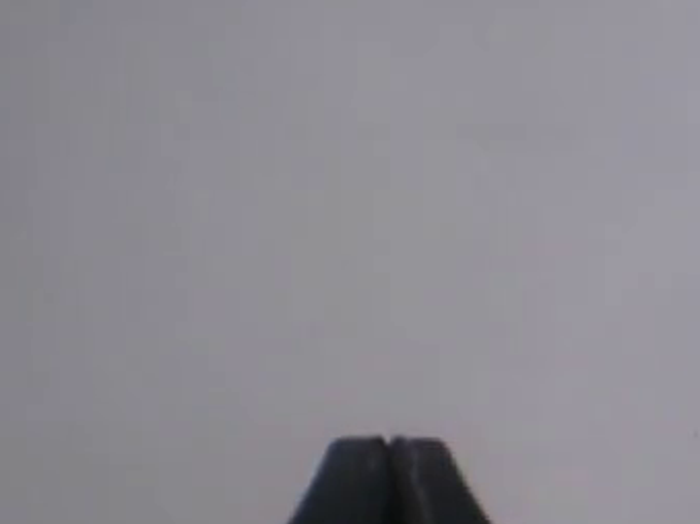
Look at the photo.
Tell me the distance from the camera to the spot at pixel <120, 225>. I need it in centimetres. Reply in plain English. 54.2 centimetres or so.
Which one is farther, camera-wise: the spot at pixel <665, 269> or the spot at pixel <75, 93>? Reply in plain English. The spot at pixel <665, 269> sits farther back.
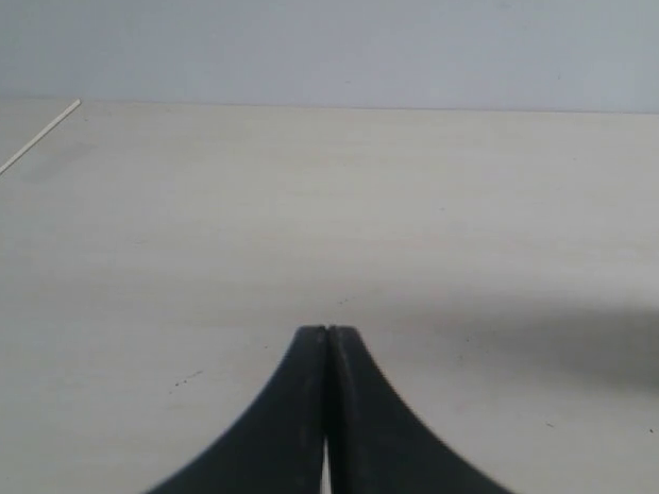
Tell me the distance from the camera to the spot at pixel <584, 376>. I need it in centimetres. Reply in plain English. 32.9 centimetres or so.
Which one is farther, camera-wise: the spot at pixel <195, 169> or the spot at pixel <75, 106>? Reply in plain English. The spot at pixel <75, 106> sits farther back.
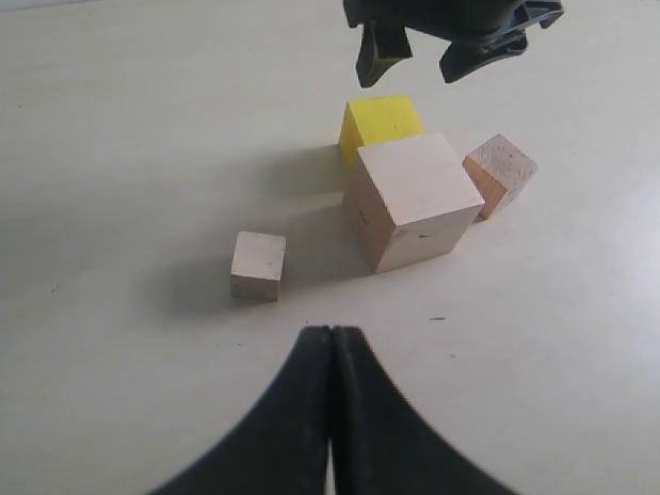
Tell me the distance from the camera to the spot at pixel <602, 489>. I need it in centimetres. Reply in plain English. 39.1 centimetres or so.
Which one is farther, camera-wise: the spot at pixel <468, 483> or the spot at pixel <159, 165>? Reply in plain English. The spot at pixel <159, 165> sits farther back.
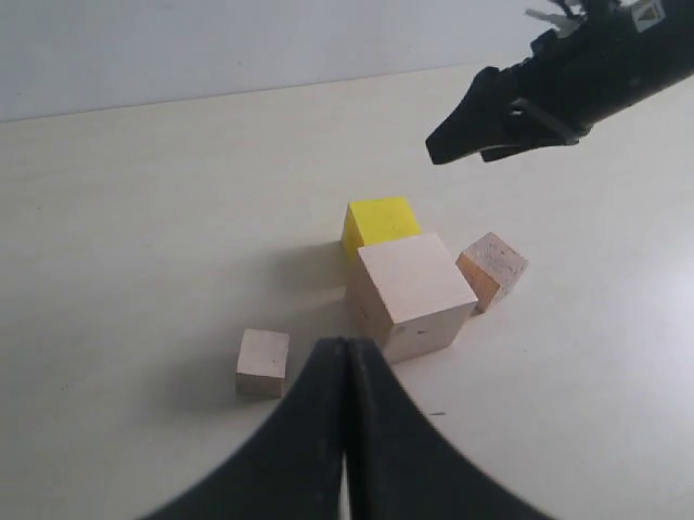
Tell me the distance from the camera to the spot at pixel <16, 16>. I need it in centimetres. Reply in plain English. 53.9 centimetres or so.
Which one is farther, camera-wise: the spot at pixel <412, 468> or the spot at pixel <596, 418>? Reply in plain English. The spot at pixel <596, 418> sits farther back.
